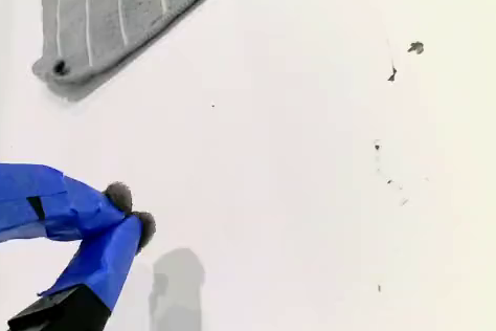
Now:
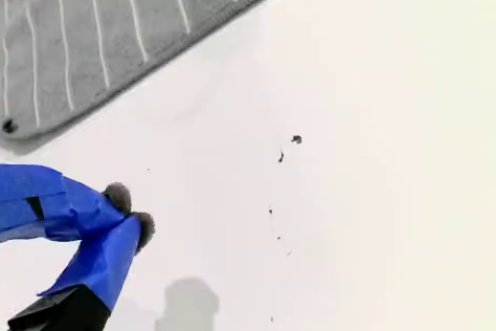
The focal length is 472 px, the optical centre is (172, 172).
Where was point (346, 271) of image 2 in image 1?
[484, 227]
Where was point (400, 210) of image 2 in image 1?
out of view
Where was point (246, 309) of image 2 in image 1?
[337, 274]
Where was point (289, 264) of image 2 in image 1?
[398, 217]
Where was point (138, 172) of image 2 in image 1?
[200, 109]
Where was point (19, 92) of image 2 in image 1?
[71, 31]
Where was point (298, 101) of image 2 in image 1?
[412, 2]
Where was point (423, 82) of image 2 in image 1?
out of view
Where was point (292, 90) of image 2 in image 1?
out of view
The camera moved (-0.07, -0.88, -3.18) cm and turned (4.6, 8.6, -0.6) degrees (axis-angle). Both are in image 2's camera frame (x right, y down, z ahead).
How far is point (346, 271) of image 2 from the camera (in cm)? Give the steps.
Match in image 1: (484, 227)
Lens distortion: small
Corrected for the turn = (484, 227) rotated by (-4.6, -8.6, 0.6) degrees = (393, 263)
Parallax in x = 393 - 346 = 47 px
Pixels from centre = 393 - 172 = 221 px
Depth = (focal length · move right - pixels from centre · move ahead) / parallax = (472 · (-0.07) - 221 · (-3.18)) / 47 = (-33.04 - (-702.78)) / 47 = 669.74 / 47 = 14.2 cm
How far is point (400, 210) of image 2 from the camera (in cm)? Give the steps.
Match in image 1: out of view, so can't triangulate
Depth ≈ 14.1 cm
